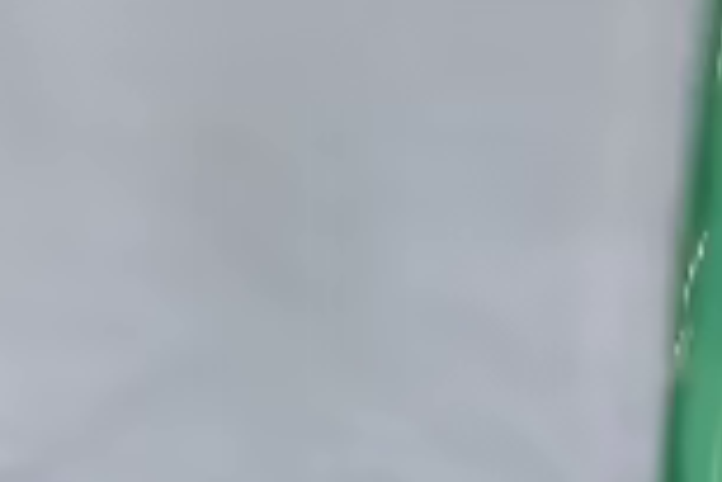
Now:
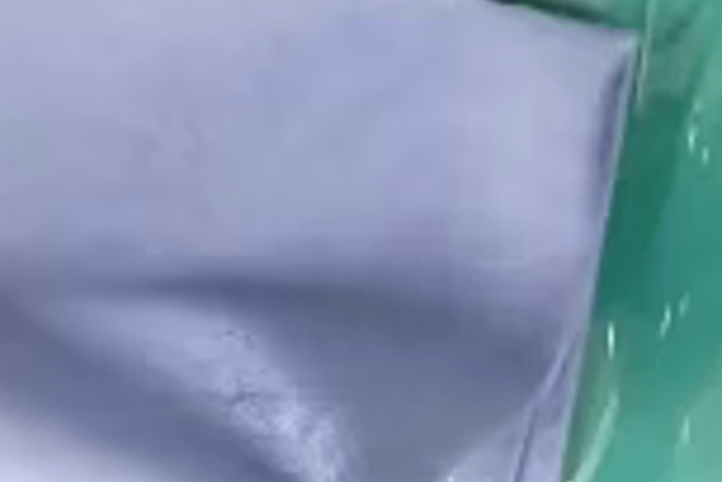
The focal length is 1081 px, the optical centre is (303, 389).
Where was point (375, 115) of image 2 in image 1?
out of view
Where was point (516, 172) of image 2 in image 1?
out of view
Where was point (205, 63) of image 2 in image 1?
out of view
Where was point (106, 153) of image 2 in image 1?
out of view
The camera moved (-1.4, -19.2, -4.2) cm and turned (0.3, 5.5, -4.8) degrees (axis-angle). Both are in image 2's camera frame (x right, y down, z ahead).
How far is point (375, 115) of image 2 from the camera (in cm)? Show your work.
In image 1: out of view, so can't triangulate
Estimated depth ≈ 21.0 cm
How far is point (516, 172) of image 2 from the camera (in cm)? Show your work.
In image 1: out of view, so can't triangulate
Estimated depth ≈ 20.7 cm
